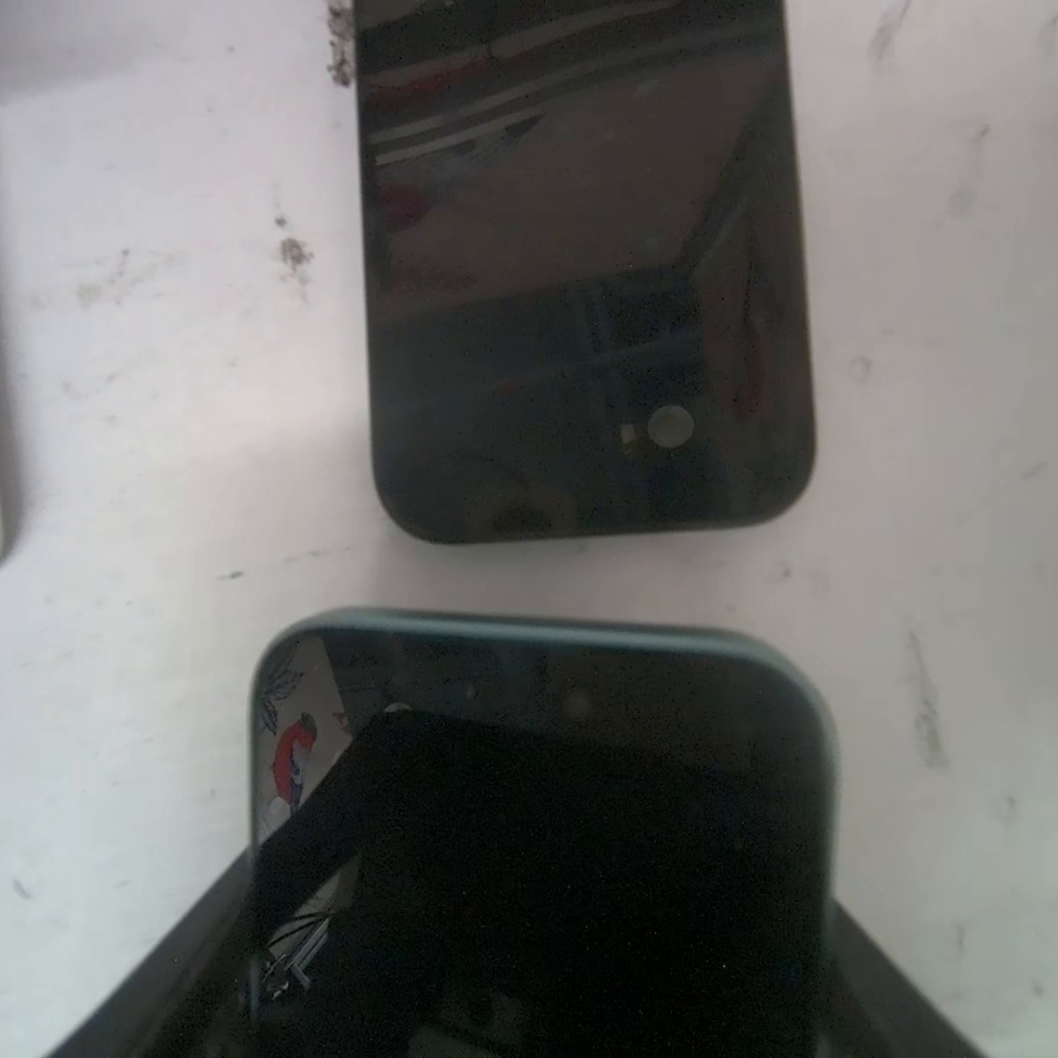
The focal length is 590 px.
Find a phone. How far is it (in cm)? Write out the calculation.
Pixel: (582, 214)
Edges: (366, 273), (802, 253)
Apparent size = √((802 - 366)² + (273 - 253)²) = 436 px
Actual size ≈ 7.2 cm
Distance = focal length · actual size / apparent size = 590 · 7.2 / 436 = 9.7 cm
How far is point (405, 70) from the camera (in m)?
0.10
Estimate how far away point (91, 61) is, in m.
0.11
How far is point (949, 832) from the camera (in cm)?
9.9
